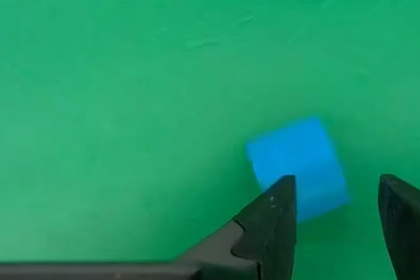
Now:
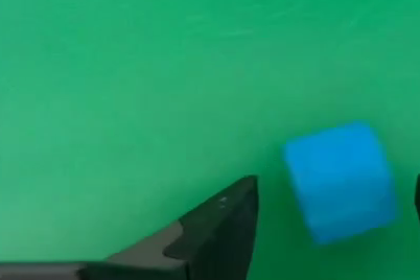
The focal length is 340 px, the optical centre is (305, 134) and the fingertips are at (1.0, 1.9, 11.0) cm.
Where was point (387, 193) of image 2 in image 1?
[338, 179]
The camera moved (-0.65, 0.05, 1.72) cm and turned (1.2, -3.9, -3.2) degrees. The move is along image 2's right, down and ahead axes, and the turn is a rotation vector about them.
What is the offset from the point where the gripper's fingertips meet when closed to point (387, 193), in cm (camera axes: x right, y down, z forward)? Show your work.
Match in image 1: (338, 179)
Lens distortion: small
Corrected for the turn = (338, 179) rotated by (-1.2, 3.9, 3.2) degrees = (359, 189)
Disparity in x = 359 - 387 = -28 px
Pixels from centre = 359 - 305 = 54 px
Depth = (focal length × move right - pixels from centre × move ahead) / disparity = (340 × (-0.65) - 54 × 1.72) / (-28) = (-221 - 92.88) / (-28) = -313.88 / (-28) = 11.2 cm
Right of the camera = (x - centre x) × depth / focal length = (387 - 305) × 11.2 / 340 = 2.7 cm
Down from the camera = (y - centre y) × depth / focal length = (193 - 134) × 11.2 / 340 = 1.9 cm
From the fingertips = (right, down, depth) - fingertips = (2.7, 1.9, 11.2) - (1.0, 1.9, 11.0) = (1.7, 0.0, 0.2) cm
Would closing now pinch that exact spot? yes
